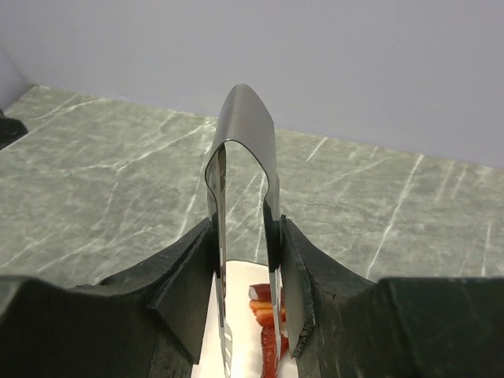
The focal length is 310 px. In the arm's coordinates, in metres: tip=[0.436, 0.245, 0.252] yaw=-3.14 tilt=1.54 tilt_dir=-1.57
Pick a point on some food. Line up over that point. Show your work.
Food: pixel (260, 293)
Spot straight below the gripper: (269, 331)
Offset right in the image ≈ -0.009 m
Offset up in the image ≈ 0.038 m
Image right, in the arm's axes = (cos(yaw), sin(yaw)) = (cos(-3.14), sin(-3.14)) = (-1.000, -0.002)
Image up, in the arm's axes = (-sin(yaw), cos(yaw)) = (0.002, -1.000)
Move = offset right · image right + offset up · image up = -0.009 · (-1.000, -0.002) + 0.038 · (0.002, -1.000) = (0.009, -0.038) m
Target = tip + move = (0.436, 0.245) + (0.009, -0.038) = (0.445, 0.207) m
Distance to move = √(0.009² + (-0.038)²) = 0.039 m
Lined up already (within 0.02 m)? 0.039 ≥ 0.02, so no
